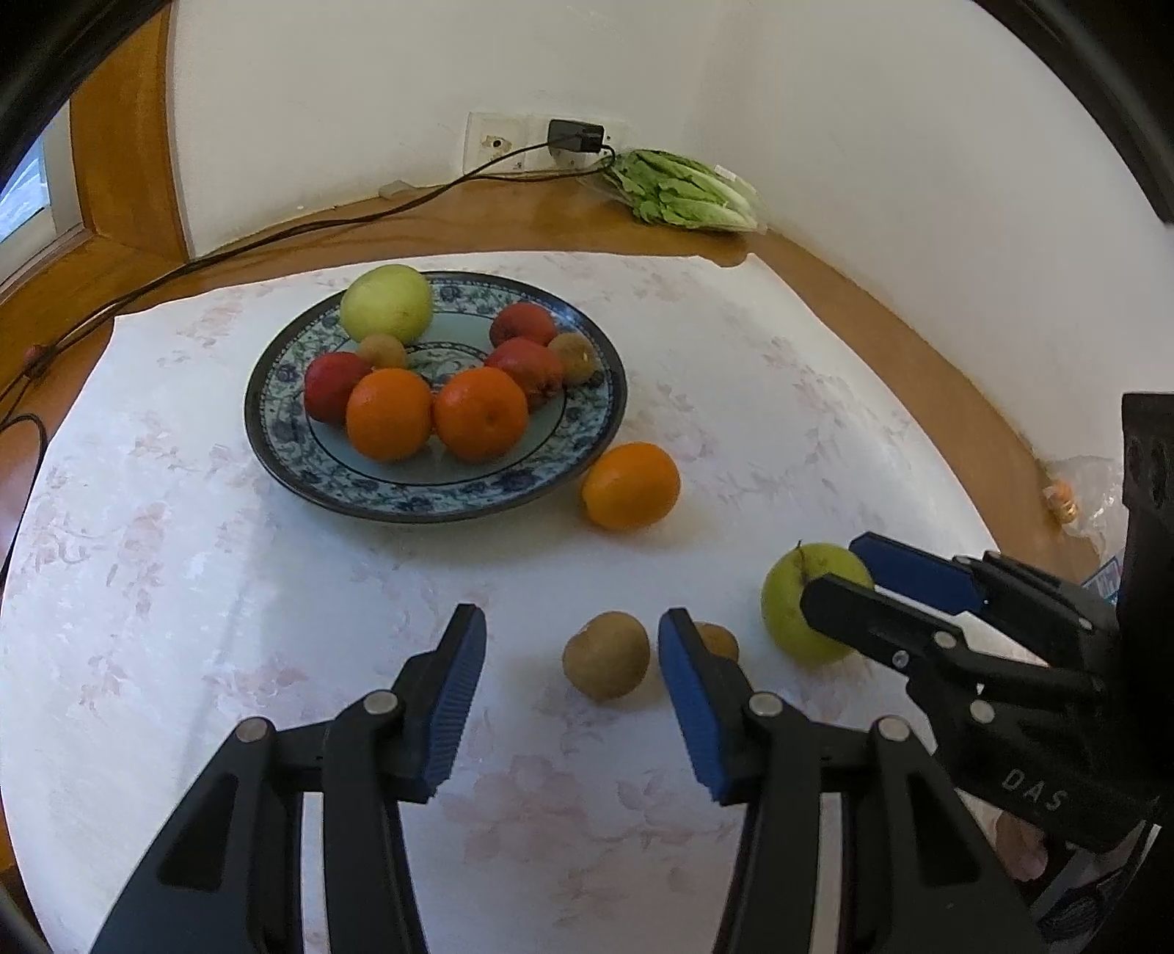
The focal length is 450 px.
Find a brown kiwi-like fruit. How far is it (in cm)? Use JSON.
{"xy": [609, 654], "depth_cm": 12.1}
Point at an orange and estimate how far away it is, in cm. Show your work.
Location: (633, 485)
Endpoints: (582, 498), (678, 474)
Size in pixels = √((678 − 582)² + (498 − 474)²) = 99 px
True size ≈ 3.7 cm
Depth = focal length × true size / size in pixels = 450 × 3.7 / 99 = 16.8 cm
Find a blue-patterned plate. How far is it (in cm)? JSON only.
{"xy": [307, 455], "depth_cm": 15.7}
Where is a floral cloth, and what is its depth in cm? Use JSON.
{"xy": [519, 862], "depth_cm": 10.0}
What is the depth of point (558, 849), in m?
0.104
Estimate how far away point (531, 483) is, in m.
0.165
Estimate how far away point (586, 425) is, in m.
0.190
